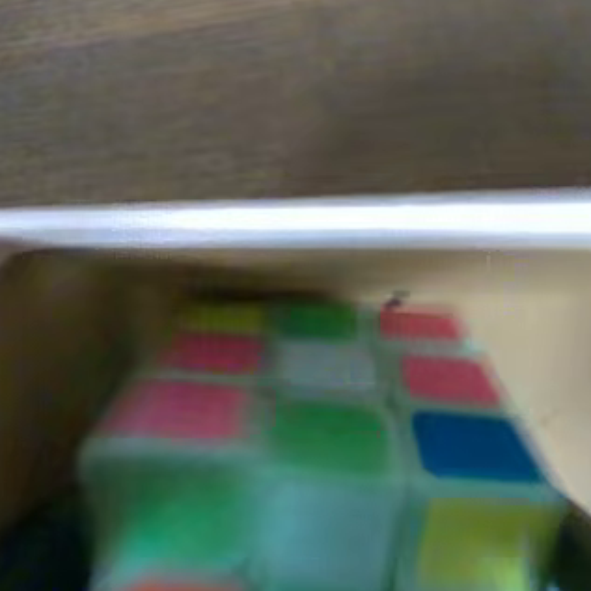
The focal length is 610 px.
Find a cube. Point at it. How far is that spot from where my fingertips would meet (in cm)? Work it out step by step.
Where the fingertips would meet: at (284, 516), depth ≈ 9.5 cm
Cube: at (334, 491), depth ≈ 6.8 cm
Ahead = object depth - fingertip depth = 6.8 - 9.5 = -2.7 cm
Right of the fingertips ≈ 0.6 cm
Down from the fingertips ≈ -1.3 cm
Straight-line distance = √(ahead² + right² + down²) = √((-2.7)² + 0.6² + (-1.3)²) = 3.1 cm
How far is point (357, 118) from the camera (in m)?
0.17
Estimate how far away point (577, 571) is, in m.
0.07
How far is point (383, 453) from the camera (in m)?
0.07
